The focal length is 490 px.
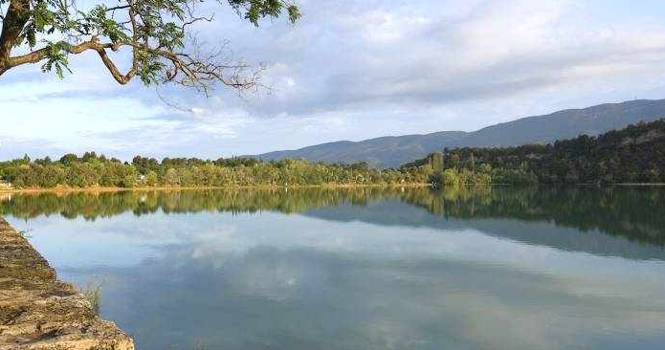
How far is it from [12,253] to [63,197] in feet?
194

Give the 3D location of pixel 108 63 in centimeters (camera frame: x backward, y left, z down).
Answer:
(-742, 348, -173)

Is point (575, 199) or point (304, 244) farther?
point (575, 199)

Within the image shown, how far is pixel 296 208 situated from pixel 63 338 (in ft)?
144

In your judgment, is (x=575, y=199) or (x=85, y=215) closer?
(x=85, y=215)

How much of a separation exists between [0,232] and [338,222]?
86.6ft

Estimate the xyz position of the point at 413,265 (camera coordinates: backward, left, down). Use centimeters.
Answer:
(-1793, -286, 324)

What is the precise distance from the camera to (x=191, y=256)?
1875 centimetres

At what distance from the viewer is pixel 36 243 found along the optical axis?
19.6 meters

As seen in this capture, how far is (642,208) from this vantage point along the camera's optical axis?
44.1 m

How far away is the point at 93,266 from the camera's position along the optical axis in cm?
1572

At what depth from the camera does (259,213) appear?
132ft

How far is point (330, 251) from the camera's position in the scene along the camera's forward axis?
21.1 metres

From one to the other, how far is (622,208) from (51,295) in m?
48.4

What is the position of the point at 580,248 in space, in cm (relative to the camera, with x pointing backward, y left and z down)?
(-2260, -1073, 322)

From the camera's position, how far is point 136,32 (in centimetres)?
801

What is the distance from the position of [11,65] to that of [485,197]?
227 feet

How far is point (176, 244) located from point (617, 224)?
26.5 m

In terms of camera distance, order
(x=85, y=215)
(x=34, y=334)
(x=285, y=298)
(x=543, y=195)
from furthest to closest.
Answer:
(x=543, y=195) > (x=85, y=215) > (x=285, y=298) > (x=34, y=334)

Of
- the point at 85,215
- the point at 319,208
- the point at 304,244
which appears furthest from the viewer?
the point at 319,208

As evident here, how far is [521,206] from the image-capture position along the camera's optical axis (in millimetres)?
50708

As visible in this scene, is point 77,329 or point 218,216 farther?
point 218,216

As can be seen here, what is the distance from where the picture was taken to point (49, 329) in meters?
3.68
